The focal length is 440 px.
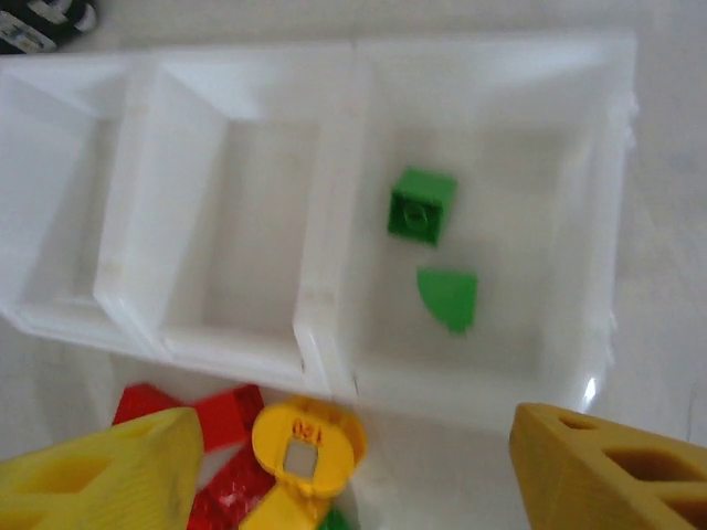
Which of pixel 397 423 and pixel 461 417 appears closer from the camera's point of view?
pixel 461 417

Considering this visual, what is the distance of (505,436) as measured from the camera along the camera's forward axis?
0.805ft

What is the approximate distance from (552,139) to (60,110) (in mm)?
333

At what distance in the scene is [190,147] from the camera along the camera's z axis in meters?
0.27

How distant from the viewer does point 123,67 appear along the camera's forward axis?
24.7 cm

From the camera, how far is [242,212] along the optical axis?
30.3cm

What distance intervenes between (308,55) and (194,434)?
187 millimetres

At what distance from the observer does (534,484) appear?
0.08 m

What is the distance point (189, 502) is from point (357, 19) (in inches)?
11.90

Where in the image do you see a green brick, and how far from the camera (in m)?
(421, 205), 0.245 m

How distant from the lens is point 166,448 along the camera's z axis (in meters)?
0.08

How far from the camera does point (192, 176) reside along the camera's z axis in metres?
0.28

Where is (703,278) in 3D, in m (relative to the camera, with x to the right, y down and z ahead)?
(0.187, 0.006, 0.226)

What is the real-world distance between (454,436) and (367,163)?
6.46 inches

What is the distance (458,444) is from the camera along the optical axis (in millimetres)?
252

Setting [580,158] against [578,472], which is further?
[580,158]

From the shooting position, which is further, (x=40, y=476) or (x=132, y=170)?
(x=132, y=170)

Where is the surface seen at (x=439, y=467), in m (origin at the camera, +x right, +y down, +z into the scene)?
(0.053, 0.118, 0.254)
